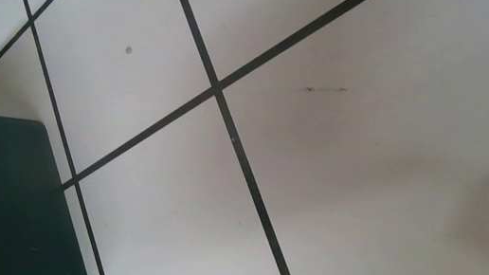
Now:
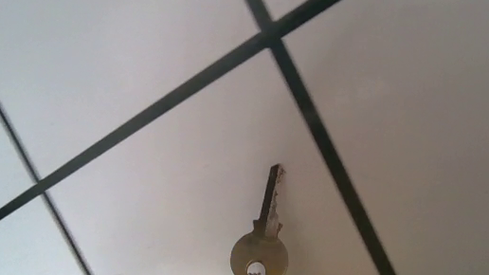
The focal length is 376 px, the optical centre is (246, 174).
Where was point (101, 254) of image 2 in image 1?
out of view
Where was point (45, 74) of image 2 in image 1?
out of view
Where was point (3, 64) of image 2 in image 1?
out of view
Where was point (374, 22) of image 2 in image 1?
out of view
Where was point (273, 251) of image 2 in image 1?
out of view
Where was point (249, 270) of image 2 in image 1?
out of view
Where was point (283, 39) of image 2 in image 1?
out of view
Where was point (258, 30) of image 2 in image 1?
out of view
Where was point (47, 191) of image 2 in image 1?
out of view
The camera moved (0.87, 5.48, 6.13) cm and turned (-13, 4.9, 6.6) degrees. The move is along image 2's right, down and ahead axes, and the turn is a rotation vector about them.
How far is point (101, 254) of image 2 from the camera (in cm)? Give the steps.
In image 1: out of view, so can't triangulate
Depth ≈ 13.0 cm
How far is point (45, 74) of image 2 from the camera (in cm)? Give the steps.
In image 1: out of view, so can't triangulate
Depth ≈ 11.8 cm
